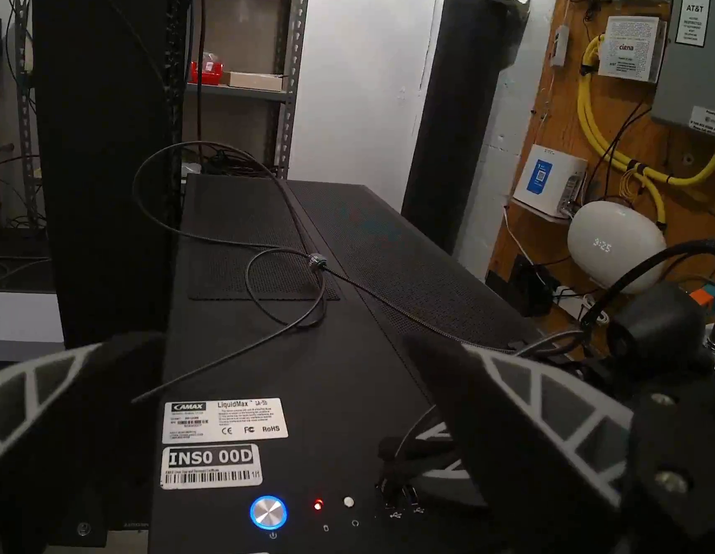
Q: Which is further into the scene, the workstation at pixel column 361, row 373 or the spot at column 12, row 219? Format: JSON
A: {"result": "spot at column 12, row 219"}
Q: Which is further into the scene, the spot at column 325, row 187 or the spot at column 1, row 150? Format: JSON
A: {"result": "spot at column 1, row 150"}
Q: Which is further into the scene, the spot at column 11, row 3 or the spot at column 334, row 245? Format: JSON
A: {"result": "spot at column 11, row 3"}
Q: Which is further into the scene, the spot at column 13, row 158 or the spot at column 258, row 532? Format: JSON
A: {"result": "spot at column 13, row 158"}
Q: Compute the norm of the vector from the workstation at pixel column 361, row 373 to the spot at column 325, row 187. Answer in cm. Format: JSON
A: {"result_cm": 47.1}
Q: Straight-line distance, the spot at column 13, row 158 to the spot at column 334, row 245? Answer in cm. Format: JSON
A: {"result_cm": 158.8}
